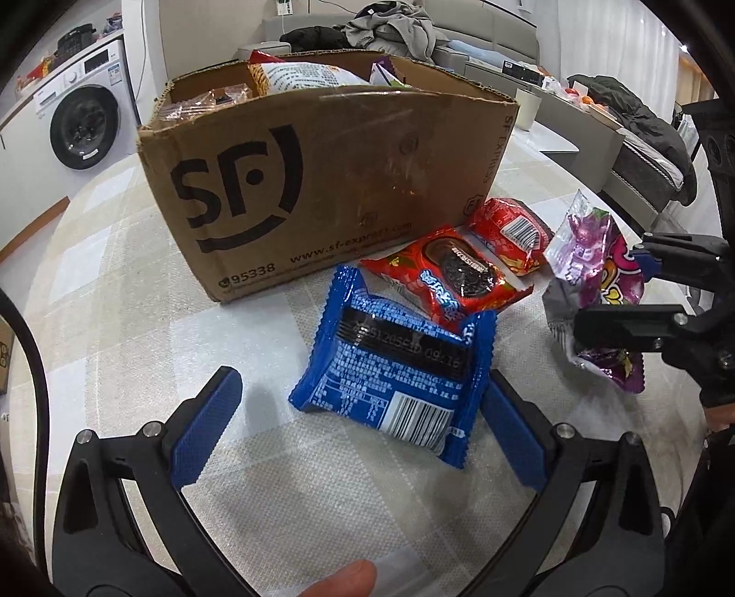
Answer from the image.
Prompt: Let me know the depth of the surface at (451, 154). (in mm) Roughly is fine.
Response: 174 mm

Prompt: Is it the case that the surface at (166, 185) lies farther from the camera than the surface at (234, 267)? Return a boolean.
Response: False

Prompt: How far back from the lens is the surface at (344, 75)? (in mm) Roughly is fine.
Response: 159 mm

